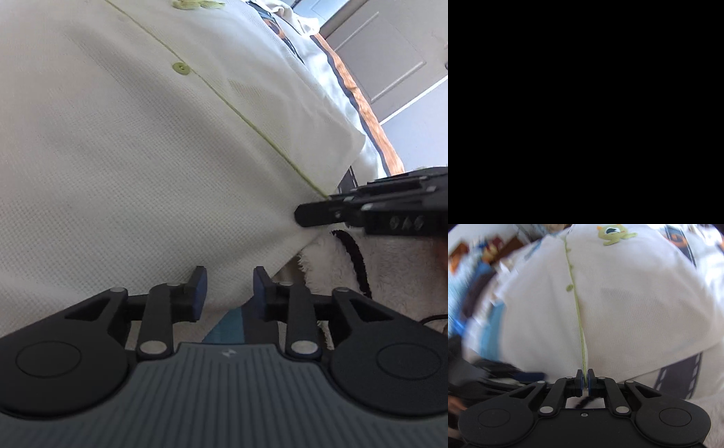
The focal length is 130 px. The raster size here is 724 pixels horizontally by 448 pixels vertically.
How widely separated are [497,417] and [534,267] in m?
0.424

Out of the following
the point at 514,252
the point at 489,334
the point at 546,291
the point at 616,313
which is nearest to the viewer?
the point at 616,313

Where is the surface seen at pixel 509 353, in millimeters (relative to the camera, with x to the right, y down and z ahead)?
(-176, 23, 263)

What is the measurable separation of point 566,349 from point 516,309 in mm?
212

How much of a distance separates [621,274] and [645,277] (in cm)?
4.2

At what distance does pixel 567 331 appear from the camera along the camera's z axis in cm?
19.7

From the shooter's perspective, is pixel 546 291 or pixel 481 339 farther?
pixel 481 339

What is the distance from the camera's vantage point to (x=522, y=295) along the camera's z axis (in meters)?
0.305

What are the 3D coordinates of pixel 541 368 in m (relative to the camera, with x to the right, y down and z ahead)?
(-0.073, 0.042, 0.208)

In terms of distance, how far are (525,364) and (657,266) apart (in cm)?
30.7

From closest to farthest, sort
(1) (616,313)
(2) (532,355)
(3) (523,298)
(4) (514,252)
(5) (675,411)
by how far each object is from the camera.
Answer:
1. (5) (675,411)
2. (1) (616,313)
3. (2) (532,355)
4. (3) (523,298)
5. (4) (514,252)

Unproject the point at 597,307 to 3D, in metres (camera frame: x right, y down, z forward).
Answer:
(0.020, -0.055, 0.189)

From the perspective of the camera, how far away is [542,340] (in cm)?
21.8

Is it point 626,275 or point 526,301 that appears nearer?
point 626,275

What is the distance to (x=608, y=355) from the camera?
0.524ft

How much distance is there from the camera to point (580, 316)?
194mm

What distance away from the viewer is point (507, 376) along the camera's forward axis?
0.577 feet

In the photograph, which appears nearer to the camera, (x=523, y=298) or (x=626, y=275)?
(x=626, y=275)

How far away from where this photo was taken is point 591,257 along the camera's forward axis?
244mm

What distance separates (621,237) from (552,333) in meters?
0.306

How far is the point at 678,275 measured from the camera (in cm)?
14.5

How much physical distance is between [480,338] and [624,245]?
585mm

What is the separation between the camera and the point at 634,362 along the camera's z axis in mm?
144
